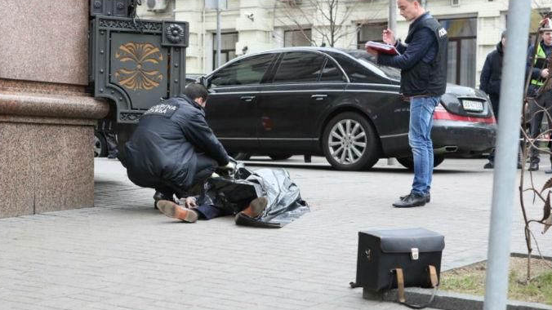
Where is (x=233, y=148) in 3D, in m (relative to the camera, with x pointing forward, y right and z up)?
(15.42, -0.61, 0.09)

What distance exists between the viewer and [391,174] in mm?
13756

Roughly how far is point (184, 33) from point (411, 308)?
5.28m

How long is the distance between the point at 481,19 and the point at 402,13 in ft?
63.1

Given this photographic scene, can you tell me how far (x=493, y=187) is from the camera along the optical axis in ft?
11.0

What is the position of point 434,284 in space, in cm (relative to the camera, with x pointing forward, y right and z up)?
(555, 83, -68)

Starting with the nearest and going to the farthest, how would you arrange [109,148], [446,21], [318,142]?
[318,142] → [109,148] → [446,21]

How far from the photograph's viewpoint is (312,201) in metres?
10.3

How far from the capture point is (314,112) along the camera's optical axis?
47.8 ft

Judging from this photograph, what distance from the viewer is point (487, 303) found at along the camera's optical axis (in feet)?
10.8

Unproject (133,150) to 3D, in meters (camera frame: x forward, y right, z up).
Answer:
(9.31, -1.26, 0.04)

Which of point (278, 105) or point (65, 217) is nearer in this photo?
point (65, 217)

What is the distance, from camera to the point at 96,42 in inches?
379

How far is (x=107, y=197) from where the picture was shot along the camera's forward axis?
10.9 m

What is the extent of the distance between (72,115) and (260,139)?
573 centimetres

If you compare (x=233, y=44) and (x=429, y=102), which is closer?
(x=429, y=102)

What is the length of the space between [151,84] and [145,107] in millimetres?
233

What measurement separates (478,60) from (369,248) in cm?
2386

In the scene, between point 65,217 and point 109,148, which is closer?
point 65,217

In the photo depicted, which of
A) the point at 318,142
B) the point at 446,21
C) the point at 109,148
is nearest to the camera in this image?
the point at 318,142

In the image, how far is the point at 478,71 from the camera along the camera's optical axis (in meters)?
28.9

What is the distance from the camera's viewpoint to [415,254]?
18.2 ft

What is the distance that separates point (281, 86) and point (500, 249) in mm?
11790
